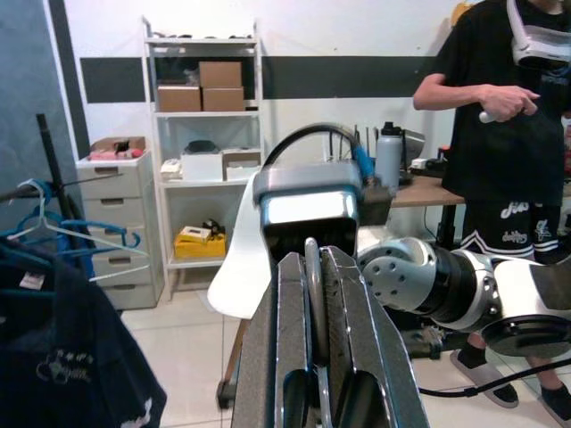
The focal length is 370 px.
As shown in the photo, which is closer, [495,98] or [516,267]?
[516,267]

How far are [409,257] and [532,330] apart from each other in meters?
0.111

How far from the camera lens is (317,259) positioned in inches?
3.71

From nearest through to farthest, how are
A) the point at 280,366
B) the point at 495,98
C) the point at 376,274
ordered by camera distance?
the point at 280,366 → the point at 376,274 → the point at 495,98

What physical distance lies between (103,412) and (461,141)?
1.155 m

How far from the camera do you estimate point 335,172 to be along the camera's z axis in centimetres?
15.7

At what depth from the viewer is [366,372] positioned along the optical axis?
6.3 cm

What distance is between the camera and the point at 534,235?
118.5 cm

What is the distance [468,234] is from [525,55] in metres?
0.548

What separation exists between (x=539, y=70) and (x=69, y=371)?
4.225 ft

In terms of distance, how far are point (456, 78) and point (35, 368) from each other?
47.16 inches

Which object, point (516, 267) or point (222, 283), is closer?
point (516, 267)

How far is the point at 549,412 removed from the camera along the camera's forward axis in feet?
3.902

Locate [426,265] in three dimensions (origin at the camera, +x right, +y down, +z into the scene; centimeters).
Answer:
(10.8, 4.1, 28.1)

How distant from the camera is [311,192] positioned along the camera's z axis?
0.155 metres

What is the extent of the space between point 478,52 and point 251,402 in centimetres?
122.1

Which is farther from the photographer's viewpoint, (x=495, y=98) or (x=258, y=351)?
(x=495, y=98)

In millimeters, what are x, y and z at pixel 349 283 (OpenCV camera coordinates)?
(14, 16, 83)

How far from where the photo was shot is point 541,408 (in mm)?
1207

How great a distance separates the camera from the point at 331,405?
6.9 cm

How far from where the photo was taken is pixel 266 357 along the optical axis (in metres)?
0.068

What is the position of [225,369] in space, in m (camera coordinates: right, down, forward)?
(-0.231, 0.578, 1.331)

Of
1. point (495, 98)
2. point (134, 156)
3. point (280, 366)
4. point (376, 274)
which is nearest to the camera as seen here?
point (280, 366)
